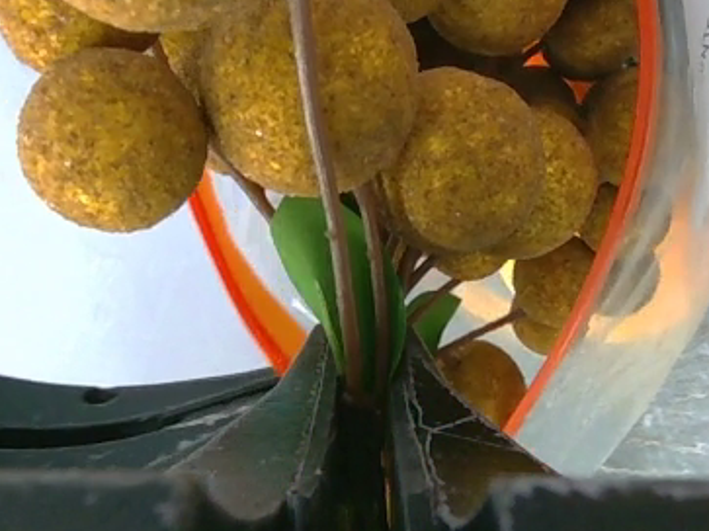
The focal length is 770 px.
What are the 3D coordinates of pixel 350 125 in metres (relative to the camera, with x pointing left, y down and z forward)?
(0.000, -0.019, 0.103)

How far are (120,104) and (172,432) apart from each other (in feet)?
0.360

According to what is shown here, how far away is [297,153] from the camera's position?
0.335 ft

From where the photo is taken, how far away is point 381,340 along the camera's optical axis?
121mm

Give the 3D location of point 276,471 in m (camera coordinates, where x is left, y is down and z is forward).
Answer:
(0.008, 0.021, 0.079)

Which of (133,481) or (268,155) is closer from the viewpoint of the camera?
(133,481)

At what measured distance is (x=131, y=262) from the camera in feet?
2.505

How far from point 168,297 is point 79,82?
70.5 centimetres

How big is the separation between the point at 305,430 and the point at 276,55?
0.048 metres

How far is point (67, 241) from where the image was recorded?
0.731 metres

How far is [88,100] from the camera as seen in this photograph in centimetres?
9.7

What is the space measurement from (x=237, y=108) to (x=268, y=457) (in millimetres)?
46

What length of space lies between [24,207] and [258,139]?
26.59 inches

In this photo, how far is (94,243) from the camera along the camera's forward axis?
2.440 ft

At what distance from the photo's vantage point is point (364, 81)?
103 millimetres

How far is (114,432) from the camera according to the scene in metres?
0.190

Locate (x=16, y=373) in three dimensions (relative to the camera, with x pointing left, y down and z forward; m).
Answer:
(0.314, 0.101, 0.718)

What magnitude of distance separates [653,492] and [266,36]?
0.266 ft

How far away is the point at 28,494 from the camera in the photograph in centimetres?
3.5
